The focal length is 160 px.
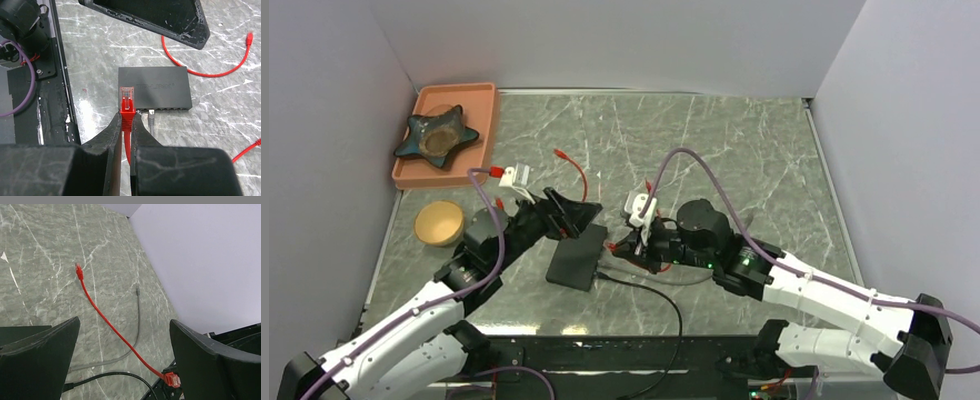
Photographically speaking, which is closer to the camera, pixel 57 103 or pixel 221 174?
pixel 221 174

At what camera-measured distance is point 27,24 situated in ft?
1.016

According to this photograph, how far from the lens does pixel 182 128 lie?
0.351m

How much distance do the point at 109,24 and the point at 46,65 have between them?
20.1 cm

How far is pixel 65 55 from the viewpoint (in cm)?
41.1

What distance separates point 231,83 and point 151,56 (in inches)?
8.13

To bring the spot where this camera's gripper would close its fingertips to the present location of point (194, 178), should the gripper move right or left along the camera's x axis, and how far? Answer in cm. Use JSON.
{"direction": "right", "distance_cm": 1.7}

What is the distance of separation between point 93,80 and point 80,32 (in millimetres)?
152

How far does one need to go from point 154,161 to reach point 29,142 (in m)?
0.387

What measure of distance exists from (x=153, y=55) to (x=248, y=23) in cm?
29.6

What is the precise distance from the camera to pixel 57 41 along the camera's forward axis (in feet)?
1.391

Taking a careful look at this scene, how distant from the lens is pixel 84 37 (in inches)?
16.92

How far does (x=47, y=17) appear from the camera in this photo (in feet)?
1.473

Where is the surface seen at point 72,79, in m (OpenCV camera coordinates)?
(-0.149, -0.044, 0.389)

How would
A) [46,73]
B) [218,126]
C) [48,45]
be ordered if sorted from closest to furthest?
[218,126] → [46,73] → [48,45]

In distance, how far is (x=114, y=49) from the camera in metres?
0.417

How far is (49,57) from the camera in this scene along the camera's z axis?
15.67 inches

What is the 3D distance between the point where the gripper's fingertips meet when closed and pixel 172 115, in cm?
23.2

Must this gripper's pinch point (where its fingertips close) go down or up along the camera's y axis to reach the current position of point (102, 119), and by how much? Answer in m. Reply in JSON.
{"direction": "down", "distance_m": 0.031}

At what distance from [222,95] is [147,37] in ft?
0.783

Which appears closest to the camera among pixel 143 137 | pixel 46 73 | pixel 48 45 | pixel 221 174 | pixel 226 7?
pixel 221 174

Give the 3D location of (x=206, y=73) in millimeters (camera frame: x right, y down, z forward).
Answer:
(180, -59, 396)

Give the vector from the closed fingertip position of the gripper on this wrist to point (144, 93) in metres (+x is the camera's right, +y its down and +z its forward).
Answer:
(0.028, -0.025, 0.201)

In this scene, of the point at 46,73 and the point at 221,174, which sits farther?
the point at 46,73

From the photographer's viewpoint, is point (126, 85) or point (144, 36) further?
point (144, 36)

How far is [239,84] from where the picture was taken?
1.270 feet

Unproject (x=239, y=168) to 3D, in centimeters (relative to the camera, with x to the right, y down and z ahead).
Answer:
(21.7, 14.6, 32.6)
